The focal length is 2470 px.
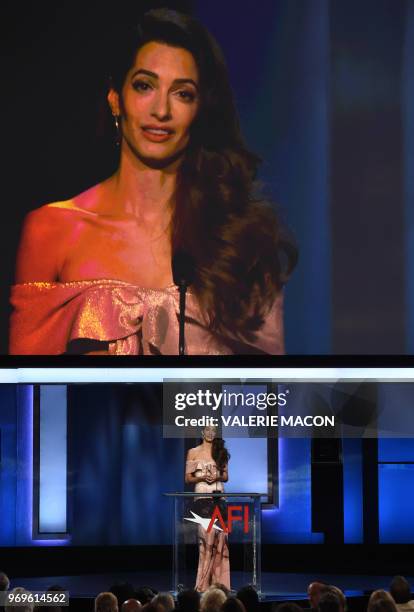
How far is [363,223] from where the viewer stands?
697 inches

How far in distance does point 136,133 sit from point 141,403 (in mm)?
3806

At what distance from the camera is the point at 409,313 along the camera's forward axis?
1762 centimetres

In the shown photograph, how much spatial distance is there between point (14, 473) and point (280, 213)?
4.45m

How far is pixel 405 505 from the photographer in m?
21.1

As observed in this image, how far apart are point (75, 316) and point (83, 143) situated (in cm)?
125

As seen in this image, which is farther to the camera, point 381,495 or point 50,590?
point 381,495

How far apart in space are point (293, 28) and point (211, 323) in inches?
87.7

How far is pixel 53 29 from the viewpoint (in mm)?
17891

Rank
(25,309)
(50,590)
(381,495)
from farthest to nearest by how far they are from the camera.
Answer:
1. (381,495)
2. (25,309)
3. (50,590)

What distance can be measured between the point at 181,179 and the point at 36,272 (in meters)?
1.28

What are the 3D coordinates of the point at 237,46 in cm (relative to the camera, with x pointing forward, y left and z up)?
(1772, -22, 186)

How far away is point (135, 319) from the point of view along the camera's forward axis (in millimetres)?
17578

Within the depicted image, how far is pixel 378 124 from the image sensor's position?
17750mm

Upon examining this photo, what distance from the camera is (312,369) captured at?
58.1ft

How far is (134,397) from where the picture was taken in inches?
829

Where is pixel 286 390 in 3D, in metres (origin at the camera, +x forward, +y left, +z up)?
(17.67, -0.57, -0.60)

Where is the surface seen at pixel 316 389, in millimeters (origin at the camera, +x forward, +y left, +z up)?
(17766, -787, -600)

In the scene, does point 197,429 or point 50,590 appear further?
point 197,429

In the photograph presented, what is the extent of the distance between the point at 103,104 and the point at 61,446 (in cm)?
406

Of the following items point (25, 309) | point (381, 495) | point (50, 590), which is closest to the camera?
point (50, 590)

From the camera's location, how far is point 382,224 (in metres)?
17.7

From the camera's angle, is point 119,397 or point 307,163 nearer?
point 307,163
